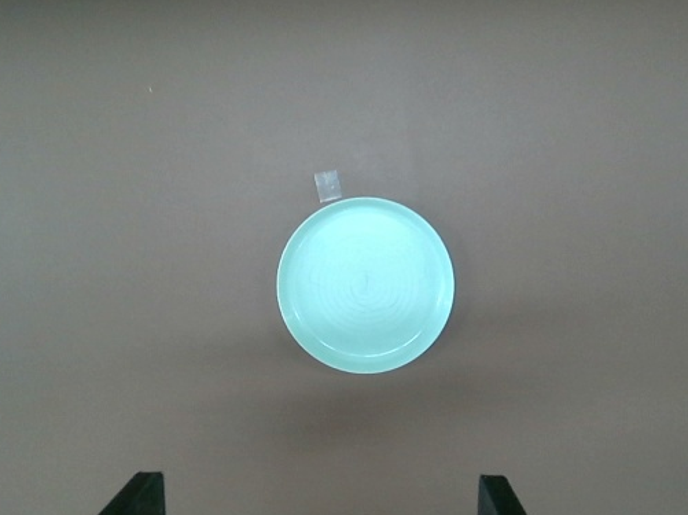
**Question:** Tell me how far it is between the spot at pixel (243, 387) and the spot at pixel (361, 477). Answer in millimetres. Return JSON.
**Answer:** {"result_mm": 164}

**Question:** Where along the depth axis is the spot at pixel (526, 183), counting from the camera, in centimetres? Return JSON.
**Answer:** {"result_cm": 55.4}

